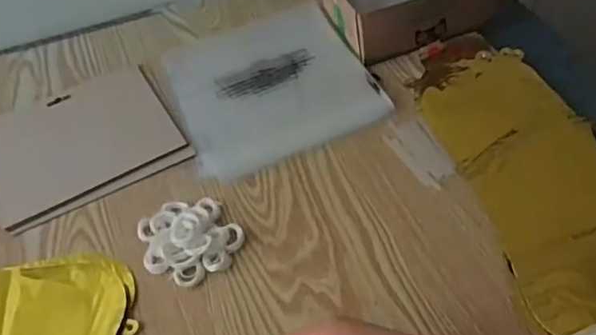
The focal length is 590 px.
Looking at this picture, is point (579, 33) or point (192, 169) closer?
point (192, 169)

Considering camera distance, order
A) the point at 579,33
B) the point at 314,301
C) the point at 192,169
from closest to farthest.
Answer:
the point at 314,301 → the point at 192,169 → the point at 579,33

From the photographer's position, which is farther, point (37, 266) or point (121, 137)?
point (121, 137)

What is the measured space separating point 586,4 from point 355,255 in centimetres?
81.8

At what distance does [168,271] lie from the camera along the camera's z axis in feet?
1.74

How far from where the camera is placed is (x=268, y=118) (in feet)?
2.14

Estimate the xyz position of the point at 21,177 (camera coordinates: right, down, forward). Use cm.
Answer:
(-29.0, 1.1, 64.4)

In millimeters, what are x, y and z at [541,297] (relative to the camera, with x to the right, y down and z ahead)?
(201, 106, 464)

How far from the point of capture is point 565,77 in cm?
113.0

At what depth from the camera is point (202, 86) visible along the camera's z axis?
70.1cm

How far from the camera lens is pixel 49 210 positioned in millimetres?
612

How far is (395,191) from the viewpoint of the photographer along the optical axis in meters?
0.56

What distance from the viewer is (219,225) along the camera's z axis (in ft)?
1.83

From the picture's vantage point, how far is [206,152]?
631 millimetres

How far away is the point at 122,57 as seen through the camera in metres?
0.77

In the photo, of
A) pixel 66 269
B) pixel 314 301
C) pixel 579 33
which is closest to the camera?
pixel 314 301

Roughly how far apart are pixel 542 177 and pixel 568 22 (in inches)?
27.57

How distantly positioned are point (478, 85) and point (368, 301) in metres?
0.29

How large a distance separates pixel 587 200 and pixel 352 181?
22.0 centimetres

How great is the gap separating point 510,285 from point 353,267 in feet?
0.44

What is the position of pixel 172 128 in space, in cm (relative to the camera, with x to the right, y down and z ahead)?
(-13.7, -4.3, 66.2)

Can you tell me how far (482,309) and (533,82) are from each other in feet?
0.92

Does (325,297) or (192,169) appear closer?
(325,297)
